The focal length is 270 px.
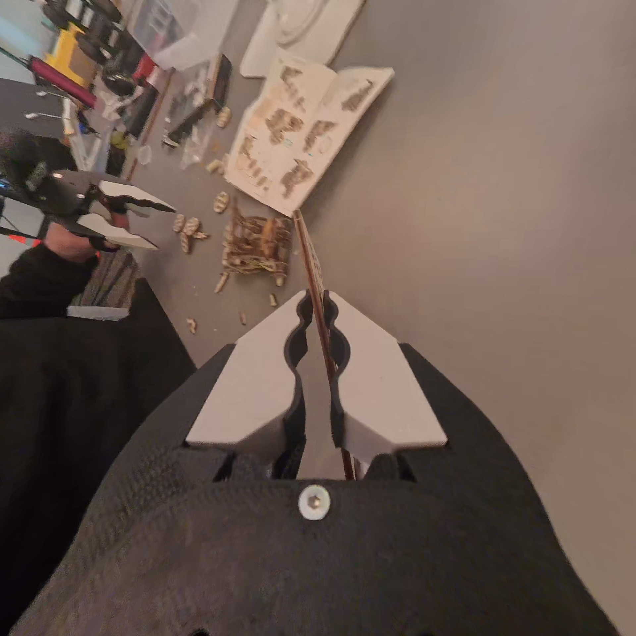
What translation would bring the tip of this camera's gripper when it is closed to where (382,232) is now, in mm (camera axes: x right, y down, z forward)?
(55, -60, 79)

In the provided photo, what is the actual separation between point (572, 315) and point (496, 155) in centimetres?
12.1

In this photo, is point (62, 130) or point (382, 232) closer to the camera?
point (382, 232)

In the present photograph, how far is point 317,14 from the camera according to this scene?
34.2 cm

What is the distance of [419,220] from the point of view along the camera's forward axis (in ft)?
0.70

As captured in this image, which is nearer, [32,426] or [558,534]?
[558,534]

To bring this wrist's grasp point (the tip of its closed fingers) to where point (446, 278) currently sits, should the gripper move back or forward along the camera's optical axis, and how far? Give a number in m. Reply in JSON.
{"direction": "forward", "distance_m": 0.041}

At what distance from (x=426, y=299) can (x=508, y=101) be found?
152 mm

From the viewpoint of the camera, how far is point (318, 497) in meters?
0.05

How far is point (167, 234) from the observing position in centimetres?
49.9

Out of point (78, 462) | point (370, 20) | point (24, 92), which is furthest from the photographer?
point (24, 92)

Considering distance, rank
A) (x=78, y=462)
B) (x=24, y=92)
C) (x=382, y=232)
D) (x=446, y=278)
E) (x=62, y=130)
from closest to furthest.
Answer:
(x=446, y=278), (x=382, y=232), (x=78, y=462), (x=62, y=130), (x=24, y=92)

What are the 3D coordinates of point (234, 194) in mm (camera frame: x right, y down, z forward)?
(-121, -179, 387)

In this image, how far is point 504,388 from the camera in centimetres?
16.1

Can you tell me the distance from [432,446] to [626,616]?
0.529ft

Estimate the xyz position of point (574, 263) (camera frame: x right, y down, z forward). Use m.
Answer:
(0.147, -0.031, 0.153)

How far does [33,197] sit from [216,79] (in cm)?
33.0

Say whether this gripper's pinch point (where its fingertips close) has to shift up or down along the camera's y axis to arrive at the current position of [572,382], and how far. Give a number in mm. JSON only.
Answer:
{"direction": "down", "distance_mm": 49}

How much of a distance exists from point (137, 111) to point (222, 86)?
0.40 meters

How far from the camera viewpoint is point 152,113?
0.69 metres

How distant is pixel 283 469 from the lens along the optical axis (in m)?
0.24

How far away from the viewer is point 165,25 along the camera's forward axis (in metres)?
0.59

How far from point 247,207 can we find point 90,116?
1511mm

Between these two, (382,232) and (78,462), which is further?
(78,462)

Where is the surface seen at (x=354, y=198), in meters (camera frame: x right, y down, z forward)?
(0.035, -0.115, 0.256)

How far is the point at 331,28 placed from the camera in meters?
0.32

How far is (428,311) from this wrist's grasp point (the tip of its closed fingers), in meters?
0.09
